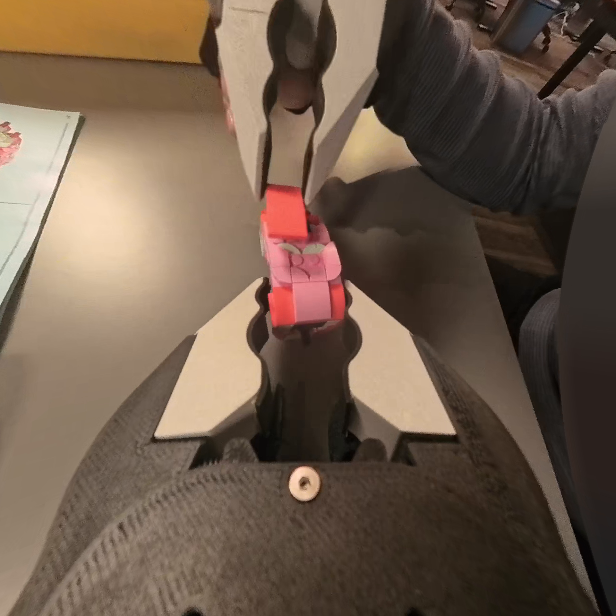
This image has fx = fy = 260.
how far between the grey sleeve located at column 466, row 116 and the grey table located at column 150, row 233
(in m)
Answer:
0.264m.
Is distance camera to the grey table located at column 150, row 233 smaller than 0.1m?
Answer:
No.
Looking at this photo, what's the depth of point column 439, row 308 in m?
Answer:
0.204m.
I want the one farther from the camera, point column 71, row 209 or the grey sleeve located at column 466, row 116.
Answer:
The grey sleeve located at column 466, row 116.
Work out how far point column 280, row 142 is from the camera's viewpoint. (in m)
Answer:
0.247m.
